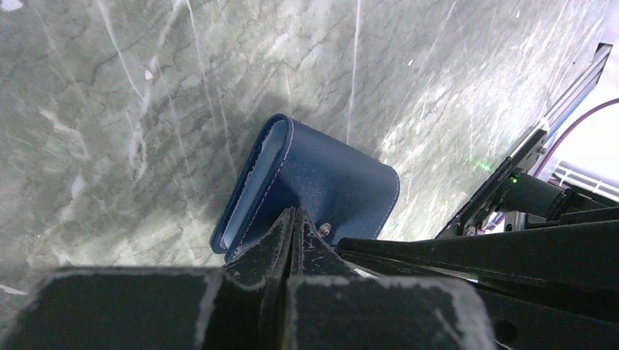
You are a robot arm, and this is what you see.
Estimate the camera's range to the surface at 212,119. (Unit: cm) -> 12.8 centimetres
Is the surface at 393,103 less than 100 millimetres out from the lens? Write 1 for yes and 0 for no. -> 0
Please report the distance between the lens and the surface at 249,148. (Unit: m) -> 0.147 metres
